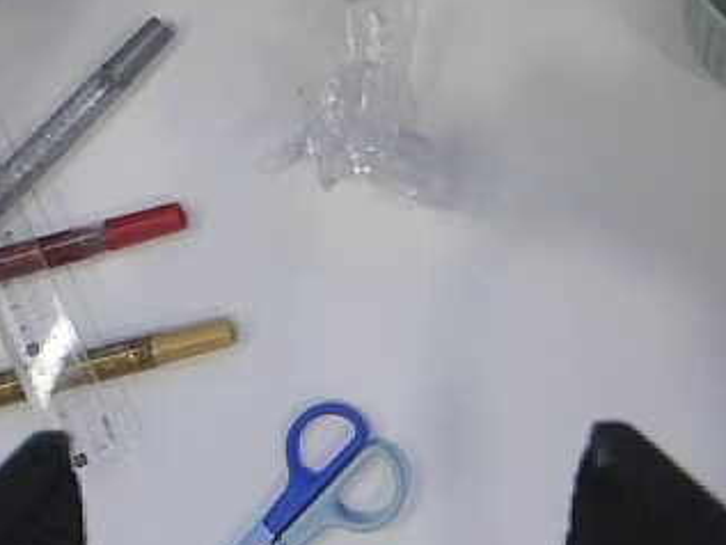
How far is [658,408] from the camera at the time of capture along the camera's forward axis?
16.91 inches

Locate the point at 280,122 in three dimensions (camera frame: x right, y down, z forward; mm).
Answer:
(-35, -65, 479)

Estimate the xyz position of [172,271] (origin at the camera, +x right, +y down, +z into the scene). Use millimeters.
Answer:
(-81, -1, 474)

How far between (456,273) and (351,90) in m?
0.090

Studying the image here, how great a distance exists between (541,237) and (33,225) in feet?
0.719

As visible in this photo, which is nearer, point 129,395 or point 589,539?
point 589,539

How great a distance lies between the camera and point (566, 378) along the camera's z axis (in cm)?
43.8

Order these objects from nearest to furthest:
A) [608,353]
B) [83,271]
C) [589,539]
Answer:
[589,539], [608,353], [83,271]

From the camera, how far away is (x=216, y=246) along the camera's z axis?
47.3cm

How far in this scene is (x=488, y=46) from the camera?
46.8cm

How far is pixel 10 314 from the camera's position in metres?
0.476

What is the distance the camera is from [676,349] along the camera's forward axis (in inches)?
17.02

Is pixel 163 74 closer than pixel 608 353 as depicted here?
No

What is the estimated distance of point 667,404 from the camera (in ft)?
1.409

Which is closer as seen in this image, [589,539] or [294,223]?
[589,539]

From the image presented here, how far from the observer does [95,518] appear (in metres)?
0.460

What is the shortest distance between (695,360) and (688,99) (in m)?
0.104

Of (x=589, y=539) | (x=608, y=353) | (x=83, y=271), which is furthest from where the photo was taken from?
(x=83, y=271)

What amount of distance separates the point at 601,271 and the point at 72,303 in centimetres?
22.1

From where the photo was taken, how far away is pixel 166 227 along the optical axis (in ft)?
1.537

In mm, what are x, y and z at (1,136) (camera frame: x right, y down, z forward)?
(-163, -61, 500)

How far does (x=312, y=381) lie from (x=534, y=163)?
0.413 feet

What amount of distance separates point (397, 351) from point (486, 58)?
0.419ft
